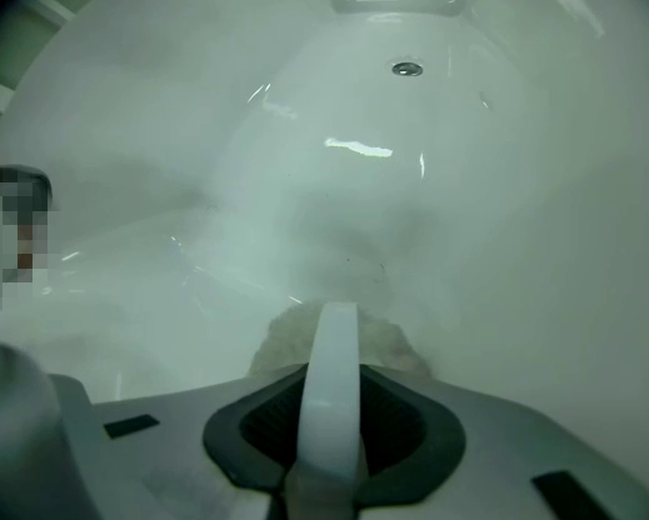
**Question:** Need depth of the spot at (286,143) from the camera.
Options: 12.7 inches | 27.8 inches
**Answer:** 12.7 inches

**Question:** Need depth of the spot at (484,168) from the camera.
Options: 15.6 inches | 7.3 inches | 33.4 inches
**Answer:** 7.3 inches

**Question:** Need depth of the spot at (283,154) from the camera.
Options: 21.8 inches | 12.5 inches
**Answer:** 12.5 inches

**Question:** Need depth of the spot at (210,183) from the camera.
Options: 6.4 inches | 9.3 inches | 4.4 inches | 13.5 inches
**Answer:** 13.5 inches

**Question:** Need depth of the spot at (281,131) from the camera.
Options: 13.1 inches | 7.9 inches
**Answer:** 13.1 inches

**Question:** Need depth of the spot at (259,125) from the camera.
Options: 7.2 inches | 14.0 inches | 3.7 inches | 1.9 inches
**Answer:** 14.0 inches

**Question:** Estimate the distance between the camera and the spot at (293,251).
Options: 18.7 inches | 10.6 inches | 32.8 inches
**Answer:** 10.6 inches

